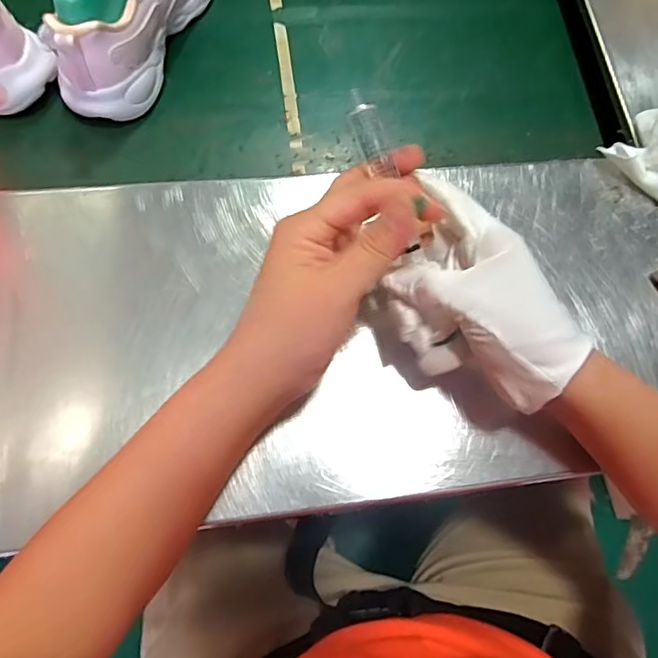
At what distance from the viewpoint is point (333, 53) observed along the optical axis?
0.471 m

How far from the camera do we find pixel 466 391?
0.361 metres

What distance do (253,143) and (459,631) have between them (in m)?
0.410

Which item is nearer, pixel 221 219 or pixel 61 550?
pixel 61 550

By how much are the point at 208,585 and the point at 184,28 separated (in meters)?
0.495

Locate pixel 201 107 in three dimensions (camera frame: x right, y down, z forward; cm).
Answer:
(-10.8, -19.3, 45.3)

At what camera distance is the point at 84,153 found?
1.409ft

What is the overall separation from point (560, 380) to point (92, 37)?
38.1 centimetres

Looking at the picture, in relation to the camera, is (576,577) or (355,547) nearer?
(576,577)

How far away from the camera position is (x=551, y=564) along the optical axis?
1.637ft

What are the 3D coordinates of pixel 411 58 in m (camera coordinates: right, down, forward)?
(0.078, -0.254, 0.470)

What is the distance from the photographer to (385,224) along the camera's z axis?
248mm

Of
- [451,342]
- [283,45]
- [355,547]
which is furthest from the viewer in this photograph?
[355,547]

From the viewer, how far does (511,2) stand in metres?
0.486

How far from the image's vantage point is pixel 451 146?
44.6cm

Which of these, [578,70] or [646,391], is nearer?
[646,391]

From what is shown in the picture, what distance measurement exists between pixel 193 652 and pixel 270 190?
36.3 cm

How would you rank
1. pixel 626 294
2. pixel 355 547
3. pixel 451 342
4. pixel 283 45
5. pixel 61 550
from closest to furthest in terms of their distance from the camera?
pixel 61 550
pixel 451 342
pixel 626 294
pixel 283 45
pixel 355 547

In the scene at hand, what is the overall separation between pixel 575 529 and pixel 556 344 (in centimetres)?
33.9

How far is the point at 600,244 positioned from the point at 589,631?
13.09 inches

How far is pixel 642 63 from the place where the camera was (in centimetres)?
43.9

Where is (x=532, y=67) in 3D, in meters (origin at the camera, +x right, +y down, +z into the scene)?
(0.192, -0.247, 0.466)

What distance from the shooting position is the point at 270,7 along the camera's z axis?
48.0cm
